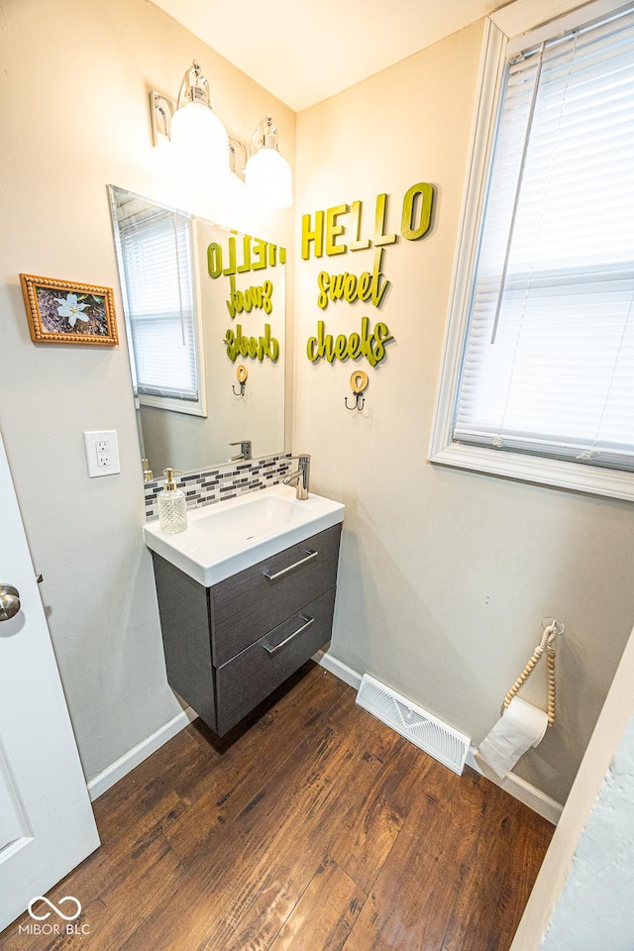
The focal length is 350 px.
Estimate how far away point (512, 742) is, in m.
1.16
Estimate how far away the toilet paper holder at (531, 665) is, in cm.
110.4
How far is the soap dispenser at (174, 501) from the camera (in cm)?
116.5
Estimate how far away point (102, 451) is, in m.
1.04
